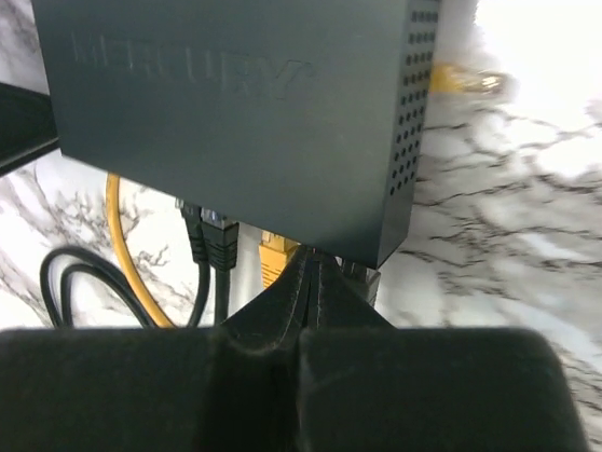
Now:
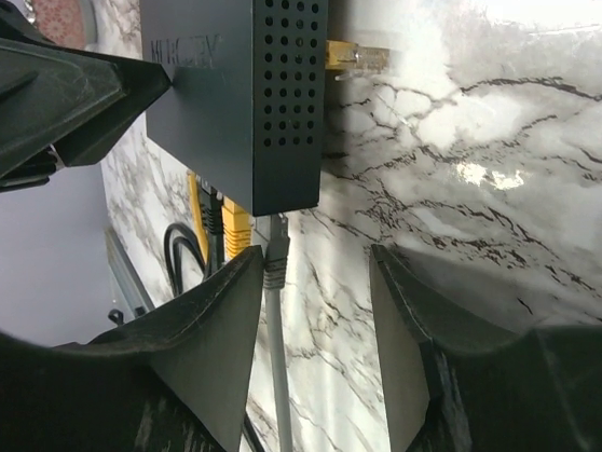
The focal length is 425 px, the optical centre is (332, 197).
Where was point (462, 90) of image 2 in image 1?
[601, 125]
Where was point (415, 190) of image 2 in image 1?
[524, 217]
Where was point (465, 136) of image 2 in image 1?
[599, 168]
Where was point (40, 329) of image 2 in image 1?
out of view
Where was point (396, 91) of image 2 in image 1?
[509, 119]
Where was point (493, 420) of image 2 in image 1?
on the gripper
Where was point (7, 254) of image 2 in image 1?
out of view
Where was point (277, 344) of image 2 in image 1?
hidden
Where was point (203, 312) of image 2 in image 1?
on the gripper
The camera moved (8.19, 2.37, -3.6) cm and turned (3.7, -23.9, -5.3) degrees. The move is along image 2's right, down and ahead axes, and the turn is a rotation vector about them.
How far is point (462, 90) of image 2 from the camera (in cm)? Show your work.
Match in image 1: (601, 125)
Lens distortion: small
With the camera's turn undone = (601, 125) rotated by (-3.7, 23.9, 5.3) degrees = (971, 172)
Shift in x = 971 − 462 = 509 px
Pixels from centre = 971 − 332 = 639 px
Depth = (focal length × move right − pixels from centre × move ahead) ÷ shift = (425 × 8.19 − 639 × (-3.6)) ÷ 509 = (3480.75 − (-2300.4)) ÷ 509 = 5781.15 ÷ 509 = 11.4 cm
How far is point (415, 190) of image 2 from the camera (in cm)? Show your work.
Match in image 1: (524, 217)
Lens distortion: small
With the camera's turn undone = (524, 217) rotated by (-3.7, 23.9, 5.3) degrees = (805, 292)
Shift in x = 805 − 415 = 390 px
Pixels from centre = 805 − 332 = 473 px
Depth = (focal length × move right − pixels from centre × move ahead) ÷ shift = (425 × 8.19 − 473 × (-3.6)) ÷ 390 = (3480.75 − (-1702.8)) ÷ 390 = 5183.55 ÷ 390 = 13.3 cm
